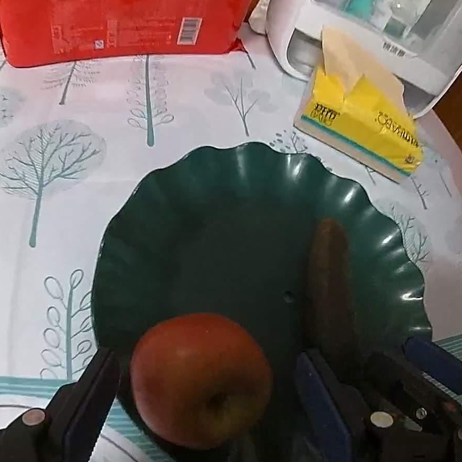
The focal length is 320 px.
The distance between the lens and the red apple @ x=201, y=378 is 5 in.
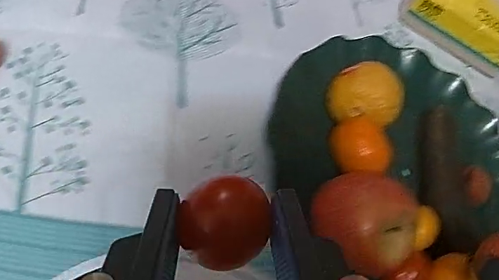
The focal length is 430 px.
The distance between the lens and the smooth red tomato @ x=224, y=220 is 4 in.
